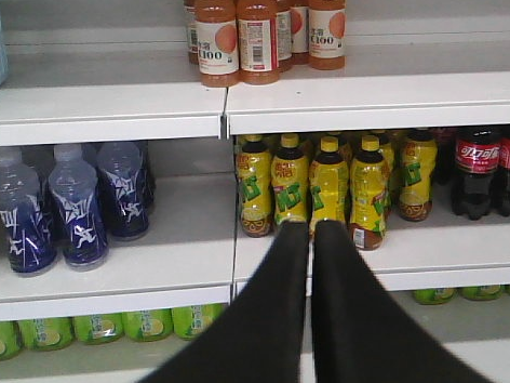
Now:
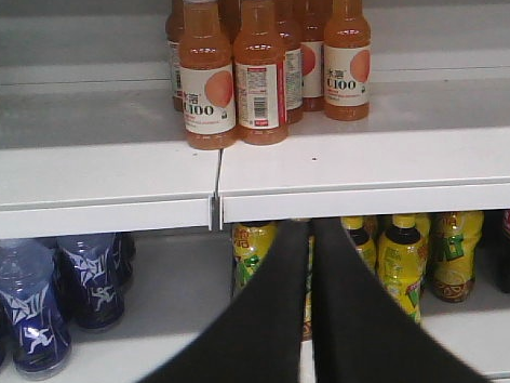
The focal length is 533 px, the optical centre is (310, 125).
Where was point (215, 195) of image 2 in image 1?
[223, 114]
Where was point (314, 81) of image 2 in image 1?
[301, 39]
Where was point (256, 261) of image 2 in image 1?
[255, 180]
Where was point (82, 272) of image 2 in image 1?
[117, 189]
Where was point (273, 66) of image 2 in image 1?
[267, 21]
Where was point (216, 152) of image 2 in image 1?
[223, 89]
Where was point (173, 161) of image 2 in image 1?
[190, 94]
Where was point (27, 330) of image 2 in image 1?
[76, 228]
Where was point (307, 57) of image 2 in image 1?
[295, 19]
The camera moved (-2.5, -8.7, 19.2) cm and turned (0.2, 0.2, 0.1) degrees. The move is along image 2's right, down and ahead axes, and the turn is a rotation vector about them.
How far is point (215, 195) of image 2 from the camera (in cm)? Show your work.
Same point in image 1: (223, 114)
Lens distortion: small
Without the rotation = (223, 114) rotated by (-0.2, -0.2, -0.1) degrees = (221, 116)
Shift in y = 116 - 195 = -79 px
Pixels from centre = 116 - 125 = -9 px
Depth = (focal length × move down - pixels from centre × move ahead) / shift = (533 × (-8.7) - (-9) × 19.2) / (-79) = (-4637.1 - (-172.8)) / (-79) = -4464.3 / (-79) = 56.5 cm
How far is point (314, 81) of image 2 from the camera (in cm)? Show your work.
Same point in image 1: (301, 39)
Lens distortion: small
Without the rotation = (301, 39) rotated by (-0.2, -0.2, -0.1) degrees = (299, 41)
Shift in y = 41 - 81 = -40 px
Pixels from centre = 41 - 125 = -84 px
Depth = (focal length × move down - pixels from centre × move ahead) / shift = (533 × (-8.7) - (-84) × 19.2) / (-40) = (-4637.1 - (-1612.8)) / (-40) = -3024.3 / (-40) = 75.6 cm
